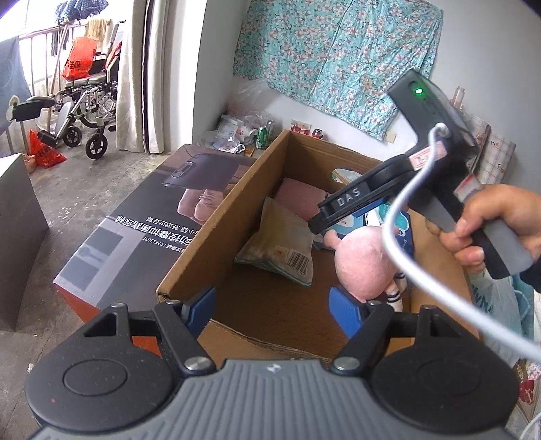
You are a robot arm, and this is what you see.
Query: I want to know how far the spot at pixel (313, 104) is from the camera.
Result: about 165.7 centimeters
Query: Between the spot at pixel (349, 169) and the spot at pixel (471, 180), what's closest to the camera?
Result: the spot at pixel (471, 180)
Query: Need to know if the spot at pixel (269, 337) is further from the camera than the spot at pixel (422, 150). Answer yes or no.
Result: yes
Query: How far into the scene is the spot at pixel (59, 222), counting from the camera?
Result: about 86.8 centimeters
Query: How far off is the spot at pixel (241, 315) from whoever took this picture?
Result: about 27.5 centimeters
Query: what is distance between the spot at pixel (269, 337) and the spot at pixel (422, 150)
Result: about 23.4 centimeters
